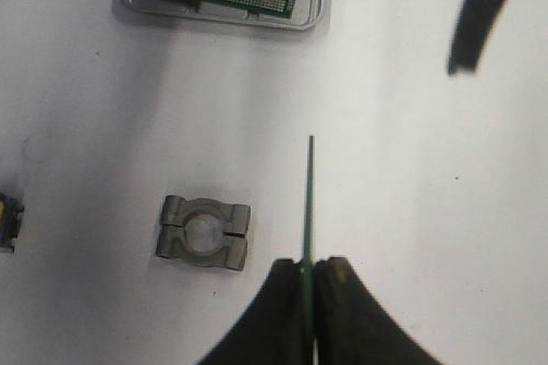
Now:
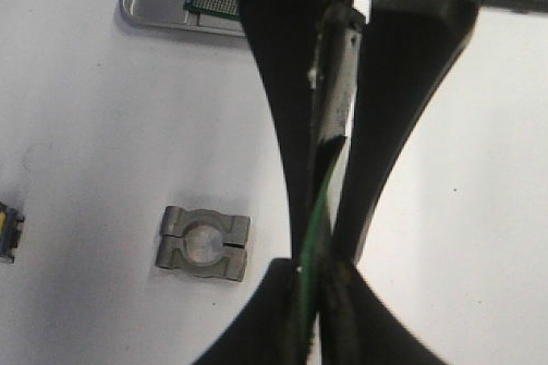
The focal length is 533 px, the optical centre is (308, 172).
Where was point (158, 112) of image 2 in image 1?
[157, 101]
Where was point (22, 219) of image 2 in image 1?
[21, 209]
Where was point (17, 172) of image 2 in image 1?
[16, 162]
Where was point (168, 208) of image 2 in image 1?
[168, 198]
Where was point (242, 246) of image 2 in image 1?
[242, 236]
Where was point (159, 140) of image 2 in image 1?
[159, 129]
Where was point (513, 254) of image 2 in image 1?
[516, 243]
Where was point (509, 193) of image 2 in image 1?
[512, 182]
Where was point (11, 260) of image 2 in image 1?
[11, 250]
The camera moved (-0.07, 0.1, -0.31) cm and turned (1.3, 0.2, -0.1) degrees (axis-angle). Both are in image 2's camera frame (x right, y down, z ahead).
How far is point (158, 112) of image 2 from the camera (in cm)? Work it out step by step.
In image 1: (157, 101)
Lens distortion: small
With the camera's turn undone = (157, 101) rotated by (-1.3, -0.2, 0.1) degrees = (156, 113)
Disparity in x = 156 - 158 = -2 px, too small to triangulate
Estimated depth ~ 36.0 cm
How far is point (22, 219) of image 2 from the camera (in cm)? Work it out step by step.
In image 1: (21, 209)
Lens distortion: small
With the camera's turn undone = (21, 209) rotated by (-1.3, -0.2, 0.1) degrees = (18, 221)
Disparity in x = 18 - 22 = -4 px, too small to triangulate
Estimated depth ~ 32.8 cm
